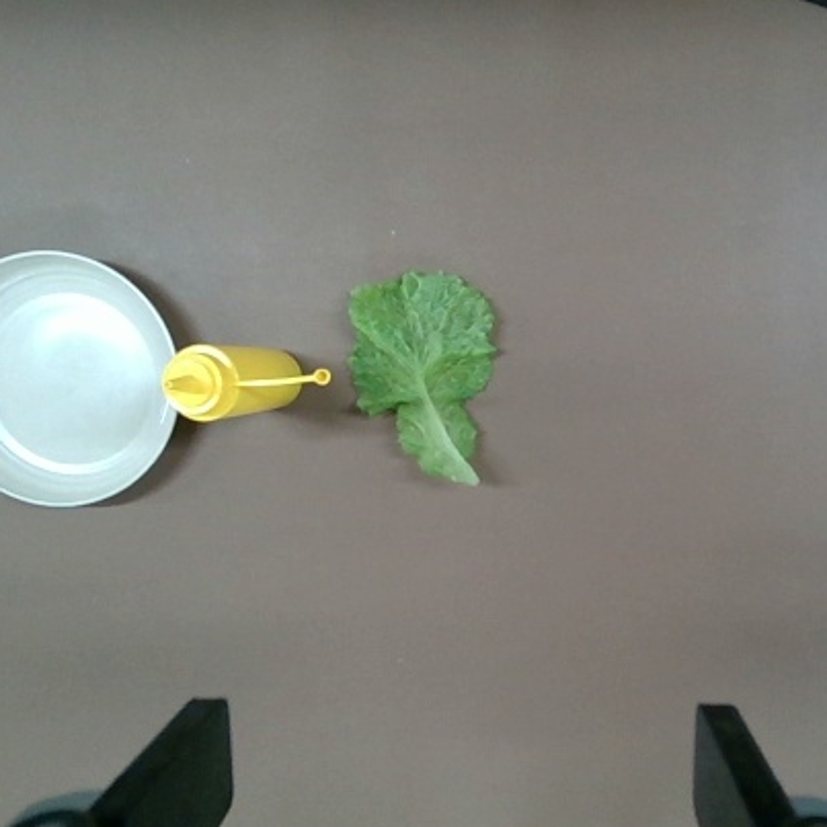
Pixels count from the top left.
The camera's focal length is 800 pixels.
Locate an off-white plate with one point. 46,376
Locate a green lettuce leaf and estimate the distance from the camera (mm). 427,360, 610 millimetres
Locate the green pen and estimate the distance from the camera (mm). I don't see any green pen in this image.
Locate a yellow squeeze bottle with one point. 228,384
